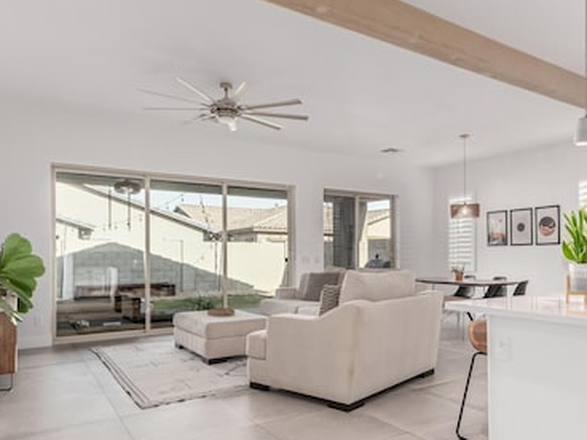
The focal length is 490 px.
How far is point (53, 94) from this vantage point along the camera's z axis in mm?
5893

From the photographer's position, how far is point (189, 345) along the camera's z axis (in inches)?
218

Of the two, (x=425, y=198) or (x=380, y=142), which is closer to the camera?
(x=380, y=142)

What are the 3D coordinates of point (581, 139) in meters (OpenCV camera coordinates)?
(1.92, -0.54, 3.07)

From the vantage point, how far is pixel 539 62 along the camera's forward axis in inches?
170

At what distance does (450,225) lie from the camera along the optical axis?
30.7 feet

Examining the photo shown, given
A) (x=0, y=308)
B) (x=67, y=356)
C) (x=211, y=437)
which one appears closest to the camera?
(x=211, y=437)

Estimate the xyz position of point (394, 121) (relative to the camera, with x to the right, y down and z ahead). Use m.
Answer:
(1.38, -1.31, 6.52)

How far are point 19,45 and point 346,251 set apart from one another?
586 cm

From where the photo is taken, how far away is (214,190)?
773cm

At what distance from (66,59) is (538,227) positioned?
6794 mm

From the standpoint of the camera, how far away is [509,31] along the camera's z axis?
3.78 m

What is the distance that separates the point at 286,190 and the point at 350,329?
5.06 m

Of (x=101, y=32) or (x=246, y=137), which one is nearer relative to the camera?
(x=101, y=32)

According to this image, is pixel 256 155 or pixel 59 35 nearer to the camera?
pixel 59 35

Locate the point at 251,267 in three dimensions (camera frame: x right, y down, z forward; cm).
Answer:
(-63, 76, 795)

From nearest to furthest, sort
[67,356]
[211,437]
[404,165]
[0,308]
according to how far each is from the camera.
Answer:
[211,437] < [0,308] < [67,356] < [404,165]

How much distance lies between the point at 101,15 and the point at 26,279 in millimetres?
2116

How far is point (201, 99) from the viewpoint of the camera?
233 inches

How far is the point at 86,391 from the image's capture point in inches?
170

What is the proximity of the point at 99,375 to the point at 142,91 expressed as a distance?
2946 millimetres

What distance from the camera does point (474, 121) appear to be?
6402 mm

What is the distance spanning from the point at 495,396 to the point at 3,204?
5.97m
